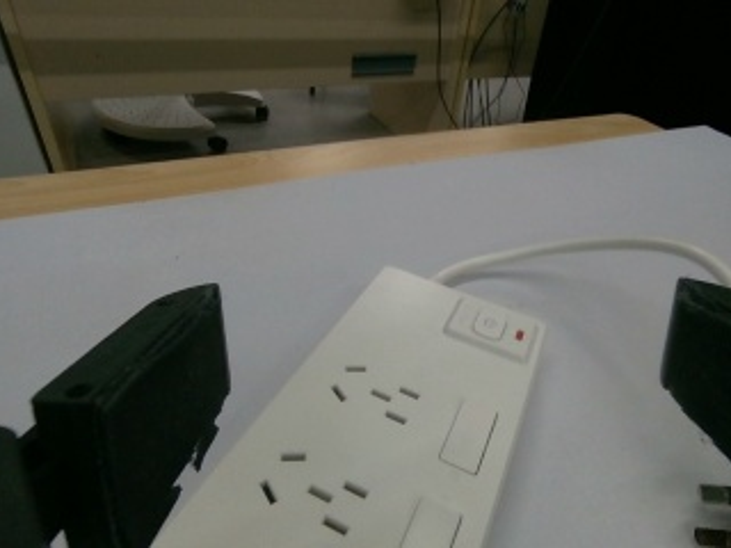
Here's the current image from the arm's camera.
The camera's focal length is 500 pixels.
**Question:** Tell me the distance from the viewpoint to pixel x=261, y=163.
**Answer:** 42.1 cm.

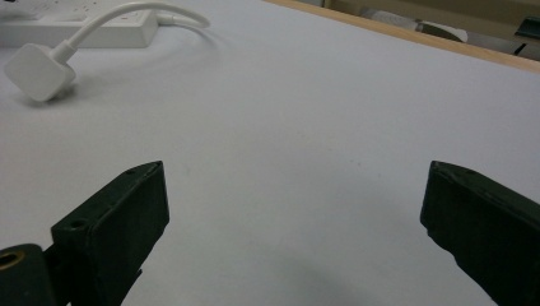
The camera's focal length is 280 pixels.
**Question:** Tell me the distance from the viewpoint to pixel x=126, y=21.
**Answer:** 29.1 cm.

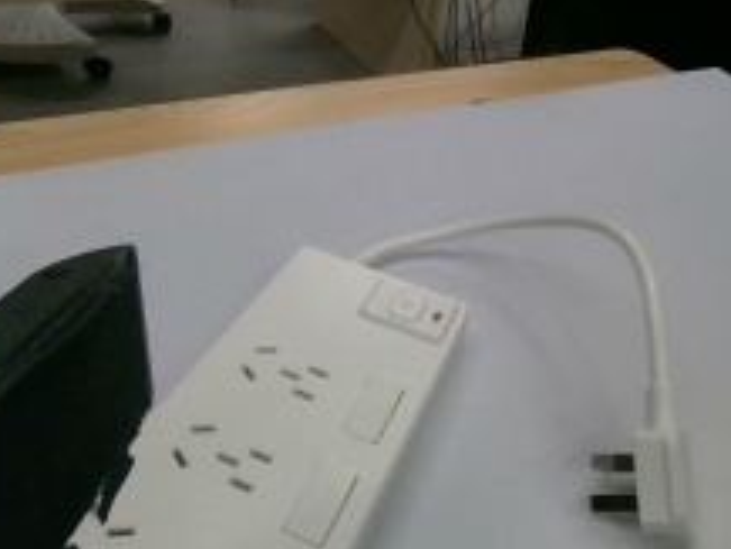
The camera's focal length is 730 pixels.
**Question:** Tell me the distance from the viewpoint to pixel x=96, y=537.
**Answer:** 22.9 cm.

